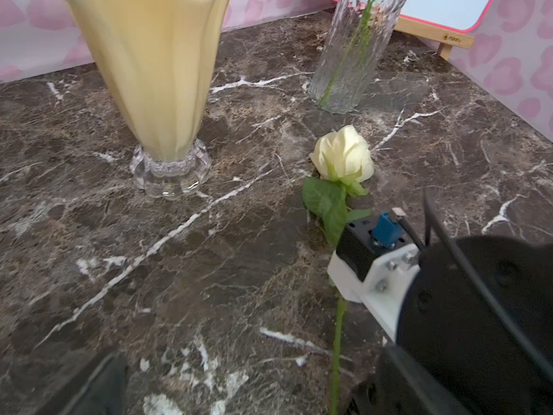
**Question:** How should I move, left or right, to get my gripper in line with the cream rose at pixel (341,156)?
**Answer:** right

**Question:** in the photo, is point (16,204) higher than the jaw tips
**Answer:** yes

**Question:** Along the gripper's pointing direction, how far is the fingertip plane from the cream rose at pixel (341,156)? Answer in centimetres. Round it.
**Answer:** 26

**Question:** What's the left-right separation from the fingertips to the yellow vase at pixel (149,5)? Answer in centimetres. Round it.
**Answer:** 6 left

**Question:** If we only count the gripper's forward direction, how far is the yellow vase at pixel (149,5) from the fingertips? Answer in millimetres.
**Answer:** 135

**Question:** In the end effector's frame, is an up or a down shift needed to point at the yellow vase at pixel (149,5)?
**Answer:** up

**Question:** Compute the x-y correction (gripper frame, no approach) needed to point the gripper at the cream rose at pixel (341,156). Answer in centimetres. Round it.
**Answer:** 10 right; 4 down

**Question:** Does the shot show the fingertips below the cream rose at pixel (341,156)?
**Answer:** yes

